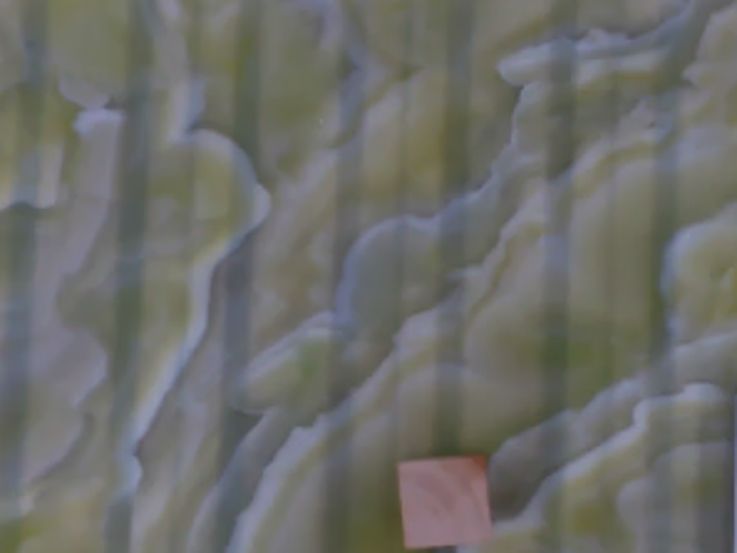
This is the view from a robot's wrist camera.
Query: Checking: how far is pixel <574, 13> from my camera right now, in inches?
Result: Estimated at 17.1 inches.
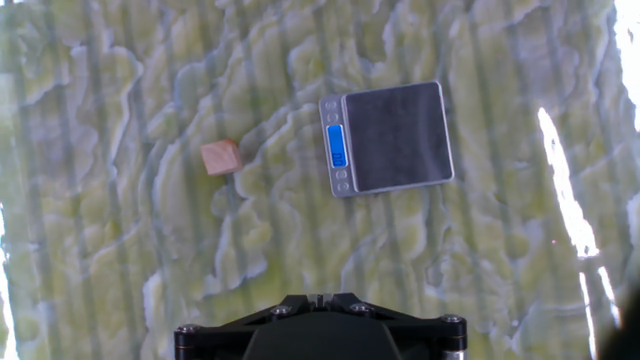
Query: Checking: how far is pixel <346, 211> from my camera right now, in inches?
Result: Estimated at 18.7 inches.
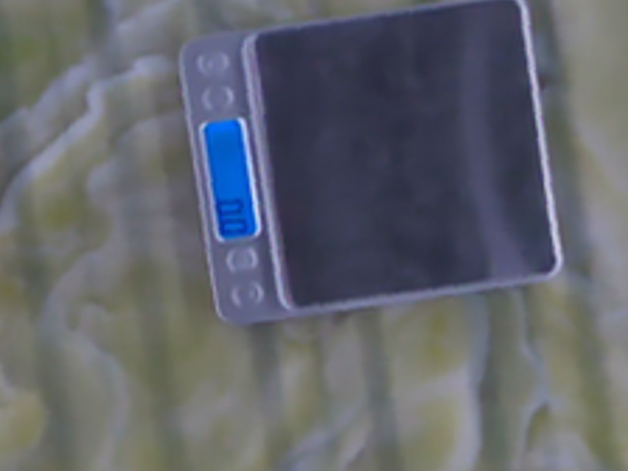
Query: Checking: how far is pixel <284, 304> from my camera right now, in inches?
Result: Estimated at 18.2 inches.
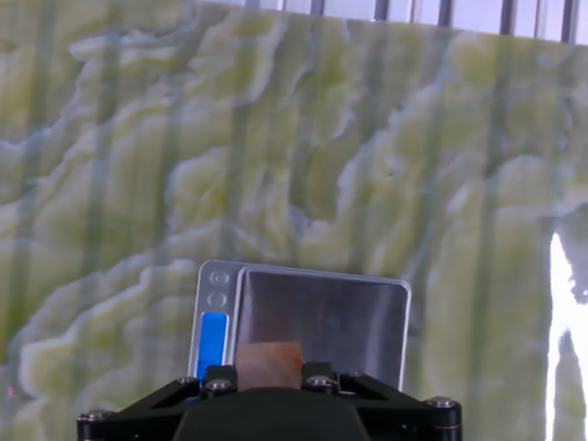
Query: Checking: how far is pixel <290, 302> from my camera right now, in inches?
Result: Estimated at 13.3 inches.
